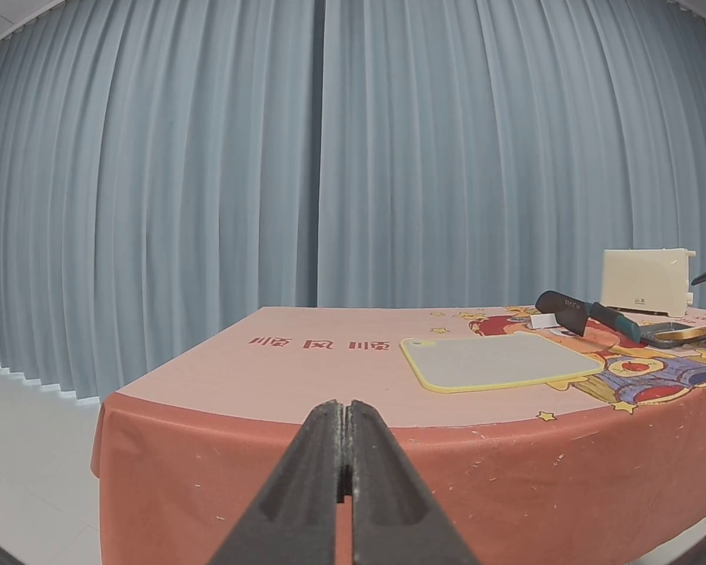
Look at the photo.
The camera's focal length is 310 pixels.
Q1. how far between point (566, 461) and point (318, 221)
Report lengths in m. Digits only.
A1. 1.14

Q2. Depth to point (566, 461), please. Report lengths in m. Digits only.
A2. 0.23

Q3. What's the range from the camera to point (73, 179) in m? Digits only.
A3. 1.25

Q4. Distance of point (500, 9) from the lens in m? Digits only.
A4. 1.15

